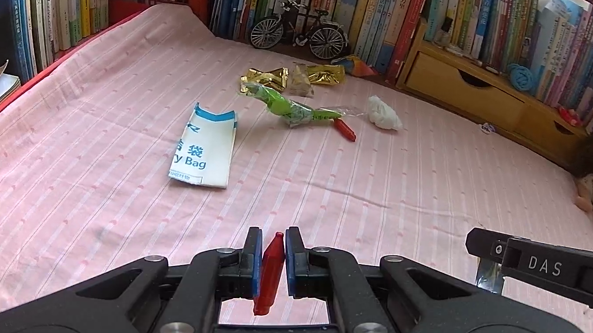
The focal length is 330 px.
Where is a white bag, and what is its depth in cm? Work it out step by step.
Pixel: (204, 147)
Edges: (179, 140), (232, 152)
Apparent span = √((232 − 179)² + (152 − 140)²) = 54 px
Actual span ≈ 6.2 cm
Distance = focal length × actual span ÷ apparent span = 330 × 6.2 ÷ 54 = 37.9 cm
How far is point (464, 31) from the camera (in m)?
0.523
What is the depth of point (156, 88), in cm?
44.2
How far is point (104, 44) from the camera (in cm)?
43.7
